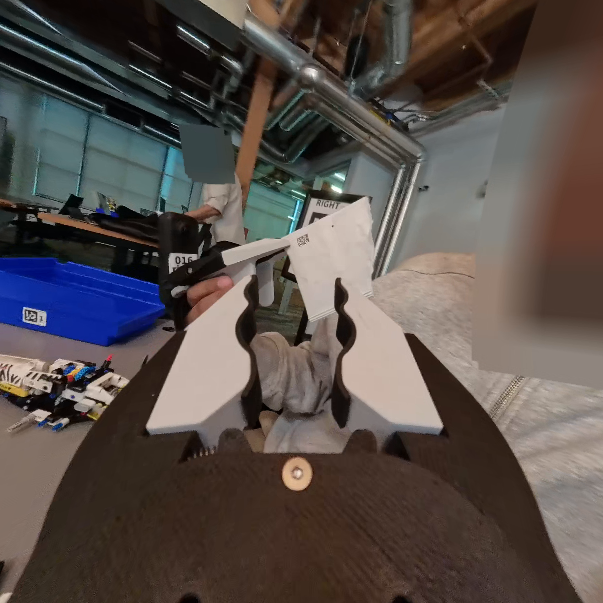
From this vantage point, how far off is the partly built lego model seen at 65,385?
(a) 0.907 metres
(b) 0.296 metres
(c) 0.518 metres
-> b
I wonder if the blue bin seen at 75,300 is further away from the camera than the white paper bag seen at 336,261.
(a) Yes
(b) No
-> a
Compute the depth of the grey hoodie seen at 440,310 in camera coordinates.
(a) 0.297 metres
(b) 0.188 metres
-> a
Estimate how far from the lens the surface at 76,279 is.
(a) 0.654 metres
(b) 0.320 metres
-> a
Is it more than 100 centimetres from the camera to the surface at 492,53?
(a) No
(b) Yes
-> b
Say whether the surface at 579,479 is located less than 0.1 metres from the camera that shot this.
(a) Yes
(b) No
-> b
